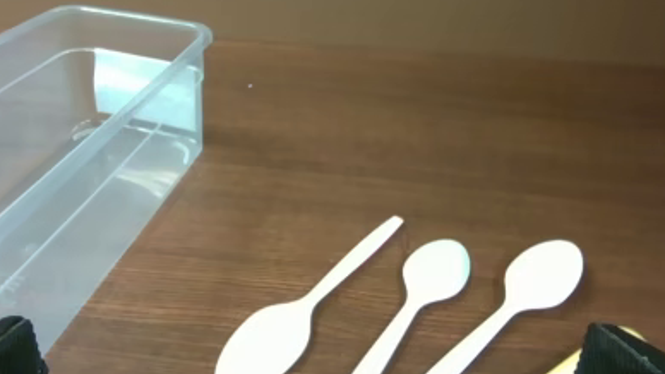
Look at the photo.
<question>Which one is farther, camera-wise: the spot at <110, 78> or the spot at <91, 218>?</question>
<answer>spot at <110, 78></answer>
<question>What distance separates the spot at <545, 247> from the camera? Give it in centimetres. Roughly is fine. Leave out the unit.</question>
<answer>37</answer>
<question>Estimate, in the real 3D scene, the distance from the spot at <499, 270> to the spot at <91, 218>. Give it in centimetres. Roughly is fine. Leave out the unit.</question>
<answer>25</answer>
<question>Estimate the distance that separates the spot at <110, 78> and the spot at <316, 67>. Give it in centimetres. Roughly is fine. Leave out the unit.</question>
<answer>22</answer>
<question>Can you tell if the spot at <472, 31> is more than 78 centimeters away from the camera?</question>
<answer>no</answer>
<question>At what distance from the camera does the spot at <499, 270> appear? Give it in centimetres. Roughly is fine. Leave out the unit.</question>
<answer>37</answer>
